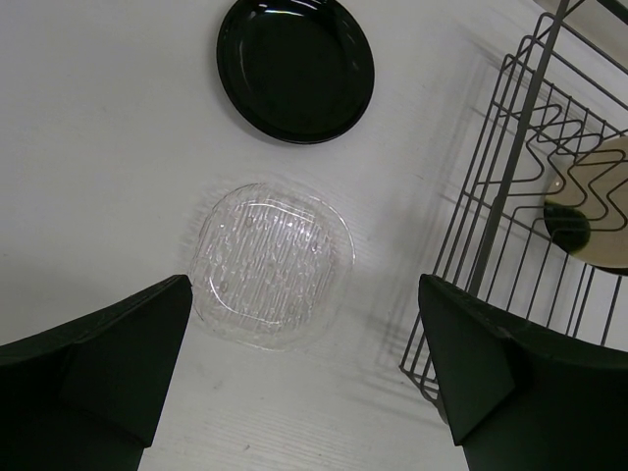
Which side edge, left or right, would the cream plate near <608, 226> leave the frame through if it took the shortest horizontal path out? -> Right
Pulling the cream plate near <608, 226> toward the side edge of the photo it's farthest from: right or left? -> Left
